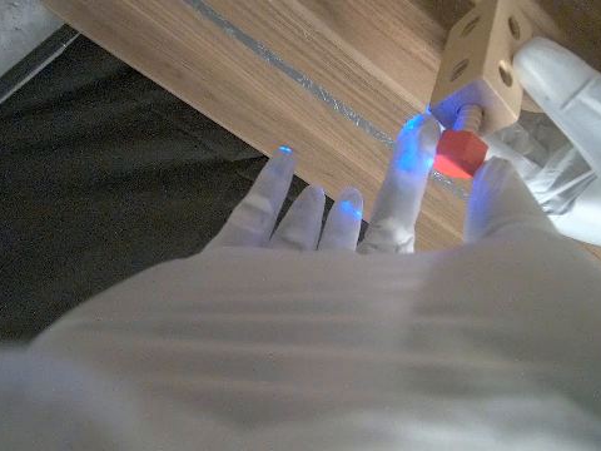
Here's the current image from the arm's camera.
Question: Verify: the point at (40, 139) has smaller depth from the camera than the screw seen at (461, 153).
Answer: No

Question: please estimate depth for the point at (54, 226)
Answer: 20.7 inches

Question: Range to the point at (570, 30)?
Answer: 7.2 inches

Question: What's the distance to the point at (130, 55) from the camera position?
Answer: 21.7 inches

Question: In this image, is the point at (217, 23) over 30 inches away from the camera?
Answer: No

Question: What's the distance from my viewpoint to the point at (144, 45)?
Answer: 19.7 inches

